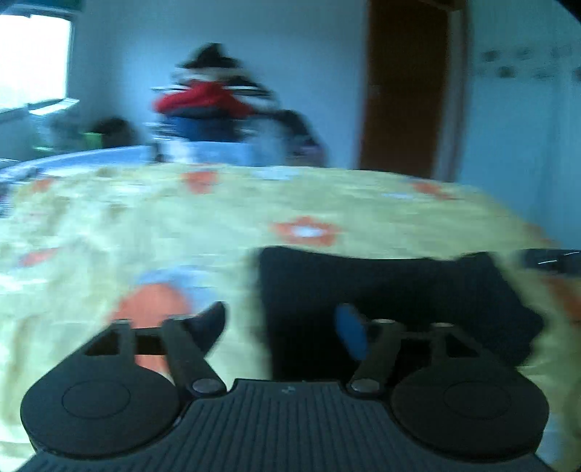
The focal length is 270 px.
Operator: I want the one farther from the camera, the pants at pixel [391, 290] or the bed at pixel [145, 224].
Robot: That would be the bed.
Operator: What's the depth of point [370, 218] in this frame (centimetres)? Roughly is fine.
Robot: Close to 43 centimetres.
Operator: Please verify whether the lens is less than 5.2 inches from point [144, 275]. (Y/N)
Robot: N
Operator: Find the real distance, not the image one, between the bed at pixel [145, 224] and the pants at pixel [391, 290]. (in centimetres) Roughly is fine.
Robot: They're about 35 centimetres apart.
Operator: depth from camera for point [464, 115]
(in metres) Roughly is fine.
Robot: Maybe 1.15 metres.
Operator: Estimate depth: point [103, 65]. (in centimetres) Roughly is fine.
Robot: About 180 centimetres.
